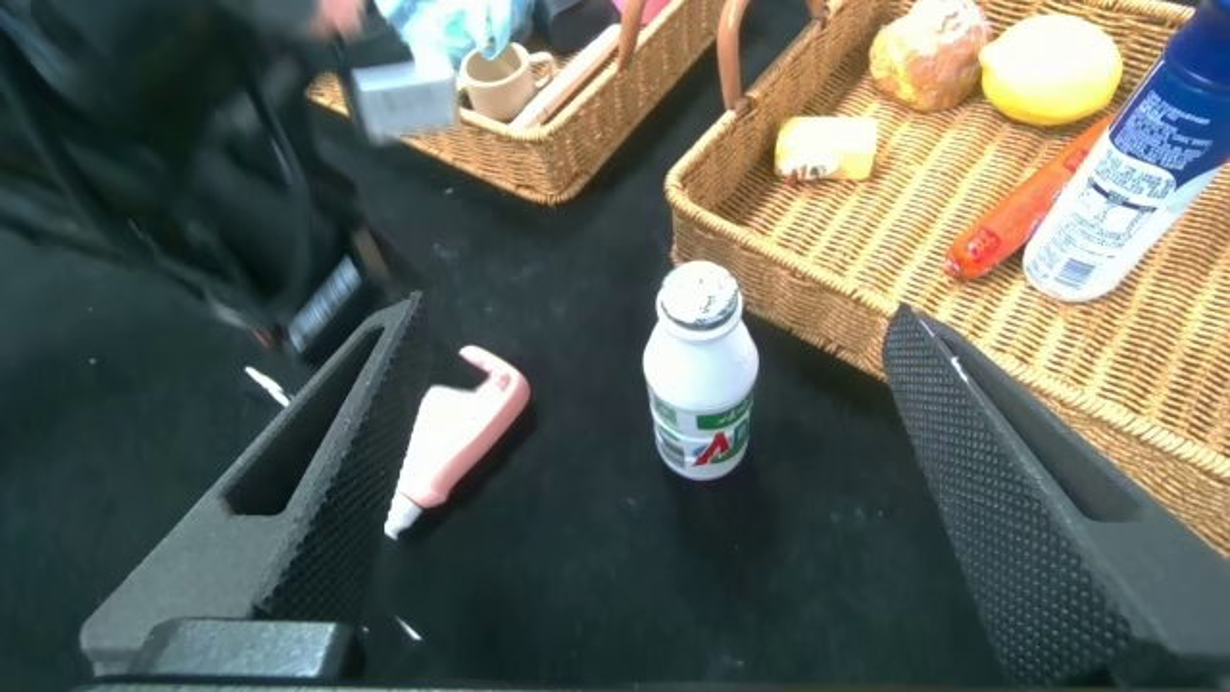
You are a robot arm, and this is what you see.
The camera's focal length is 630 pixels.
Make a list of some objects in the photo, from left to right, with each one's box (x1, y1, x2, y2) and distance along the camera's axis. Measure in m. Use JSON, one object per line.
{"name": "wicker basket", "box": [309, 0, 721, 206], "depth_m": 0.444}
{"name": "beige cup", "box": [457, 42, 555, 123], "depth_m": 0.490}
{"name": "small white bottle", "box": [644, 261, 759, 481], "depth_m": 0.256}
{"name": "wicker basket", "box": [667, 0, 1230, 554], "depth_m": 0.341}
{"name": "yellow and white piece", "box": [775, 115, 876, 181], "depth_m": 0.421}
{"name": "orange carrot", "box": [944, 115, 1113, 281], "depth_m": 0.365}
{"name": "yellow lemon", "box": [980, 15, 1122, 125], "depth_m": 0.400}
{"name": "white and blue bottle", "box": [1024, 0, 1230, 302], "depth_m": 0.268}

